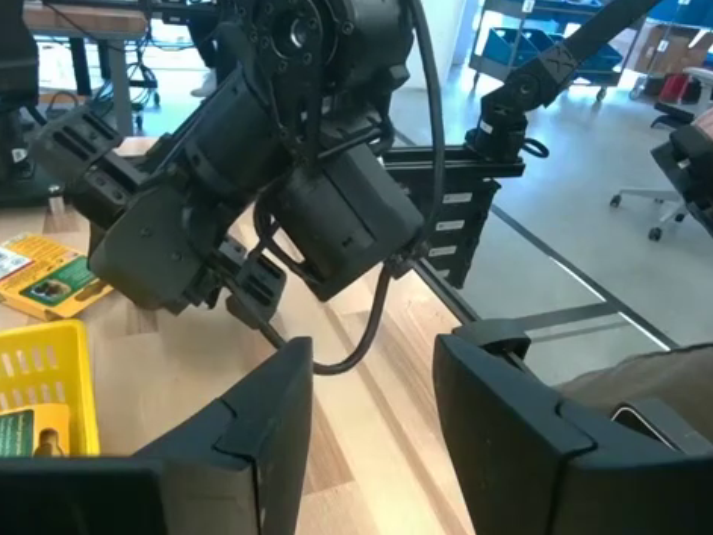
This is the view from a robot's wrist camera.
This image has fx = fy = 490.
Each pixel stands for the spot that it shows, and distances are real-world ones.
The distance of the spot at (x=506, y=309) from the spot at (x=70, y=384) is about 182.8 cm.
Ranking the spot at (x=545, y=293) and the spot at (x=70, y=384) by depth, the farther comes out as the spot at (x=545, y=293).
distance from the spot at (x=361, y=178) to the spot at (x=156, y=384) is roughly 19.0 cm
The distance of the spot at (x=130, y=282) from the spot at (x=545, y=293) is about 202.7 cm.
